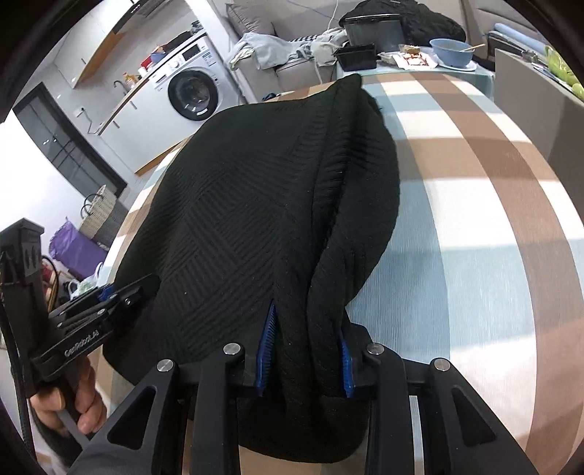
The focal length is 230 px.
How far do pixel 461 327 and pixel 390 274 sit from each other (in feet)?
0.190

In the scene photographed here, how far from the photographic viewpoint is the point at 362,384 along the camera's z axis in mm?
64

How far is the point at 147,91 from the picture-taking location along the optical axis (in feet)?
4.271

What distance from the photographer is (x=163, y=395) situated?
5.0 centimetres

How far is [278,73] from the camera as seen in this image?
1078 mm

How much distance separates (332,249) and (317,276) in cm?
1.7

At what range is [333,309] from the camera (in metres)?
0.101

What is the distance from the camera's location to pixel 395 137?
20.1 centimetres

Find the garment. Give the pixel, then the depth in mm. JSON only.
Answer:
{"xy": [256, 205], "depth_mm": 177}

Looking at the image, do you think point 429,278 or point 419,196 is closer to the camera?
point 429,278

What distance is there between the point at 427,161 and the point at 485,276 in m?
0.117

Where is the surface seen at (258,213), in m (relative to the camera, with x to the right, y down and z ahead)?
(-0.033, -0.029, 0.172)

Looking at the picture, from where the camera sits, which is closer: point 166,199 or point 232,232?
point 232,232

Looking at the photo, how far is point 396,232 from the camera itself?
0.486ft

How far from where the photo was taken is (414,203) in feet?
0.506

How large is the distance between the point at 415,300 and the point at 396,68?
2.671 feet

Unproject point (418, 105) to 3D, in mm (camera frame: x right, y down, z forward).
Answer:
(157, -195, 223)

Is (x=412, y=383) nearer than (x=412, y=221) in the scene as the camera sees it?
Yes
